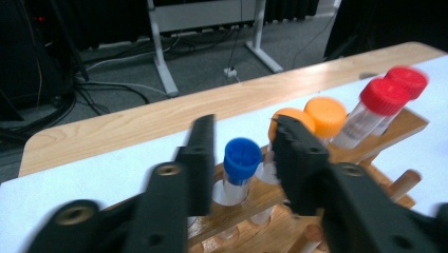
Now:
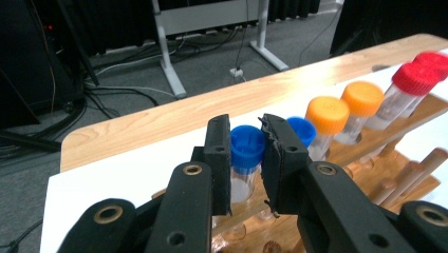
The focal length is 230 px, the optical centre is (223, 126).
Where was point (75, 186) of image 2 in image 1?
[28, 193]
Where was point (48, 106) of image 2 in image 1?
[33, 100]
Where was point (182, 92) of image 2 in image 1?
[174, 90]
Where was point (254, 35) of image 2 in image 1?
[250, 35]
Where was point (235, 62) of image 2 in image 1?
[229, 62]
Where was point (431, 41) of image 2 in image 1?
[421, 50]
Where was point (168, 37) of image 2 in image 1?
[162, 34]
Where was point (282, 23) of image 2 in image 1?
[279, 25]
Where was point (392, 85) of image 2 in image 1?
[360, 102]
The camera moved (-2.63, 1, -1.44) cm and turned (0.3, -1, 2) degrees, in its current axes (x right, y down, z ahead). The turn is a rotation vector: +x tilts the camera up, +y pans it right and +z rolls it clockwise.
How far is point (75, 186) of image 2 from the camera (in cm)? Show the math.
Same point in image 1: (28, 193)
Lens distortion: small
Corrected for the turn = (28, 193) rotated by (-0.3, 1, -2) degrees = (37, 200)
Disparity in x = 37 - 75 = -38 px
Pixels from centre = 37 - 223 = -186 px
Depth = (focal length * move right - pixels from centre * move ahead) / disparity = (230 * (-2.63) - (-186) * (-1.44)) / (-38) = (-604.9 - 267.84) / (-38) = -872.74 / (-38) = 23.0 cm
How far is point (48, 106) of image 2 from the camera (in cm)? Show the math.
Same point in image 1: (33, 100)
Lens distortion: small
Corrected for the turn = (33, 100) rotated by (-0.3, 1, -2) degrees = (39, 108)
Disparity in x = 39 - 48 = -9 px, too small to triangulate
Estimated depth: about 115.8 cm
